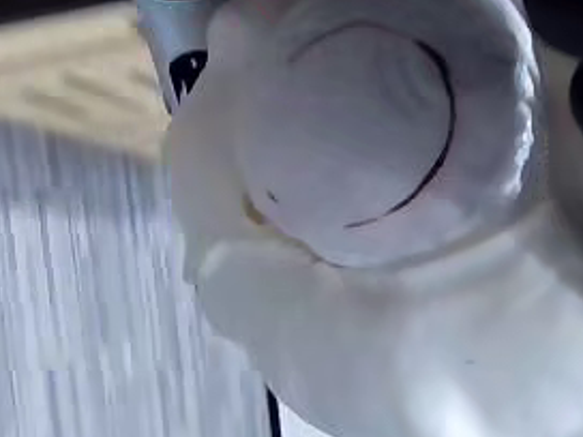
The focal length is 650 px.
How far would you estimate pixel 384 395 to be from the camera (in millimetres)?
91

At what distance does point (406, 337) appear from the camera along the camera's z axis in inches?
3.60

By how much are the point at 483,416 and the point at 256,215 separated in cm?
4.7

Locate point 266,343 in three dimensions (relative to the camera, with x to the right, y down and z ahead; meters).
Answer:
(-0.004, 0.020, 0.107)

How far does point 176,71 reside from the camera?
0.144 meters

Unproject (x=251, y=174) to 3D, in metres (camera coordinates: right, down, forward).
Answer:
(-0.006, -0.007, 0.105)

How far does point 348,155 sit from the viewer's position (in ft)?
0.306

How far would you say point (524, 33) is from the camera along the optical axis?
86 mm

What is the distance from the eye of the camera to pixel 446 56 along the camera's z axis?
88 millimetres

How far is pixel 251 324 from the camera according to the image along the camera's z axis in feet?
0.358

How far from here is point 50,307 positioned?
1.387 metres

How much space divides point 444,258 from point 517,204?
13 mm

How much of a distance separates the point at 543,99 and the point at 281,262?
0.047 m

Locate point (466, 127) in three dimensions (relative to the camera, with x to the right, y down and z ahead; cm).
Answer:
(2.4, -1.3, 8.7)

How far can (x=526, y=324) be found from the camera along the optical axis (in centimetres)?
8.8

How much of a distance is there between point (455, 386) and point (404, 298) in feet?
0.047
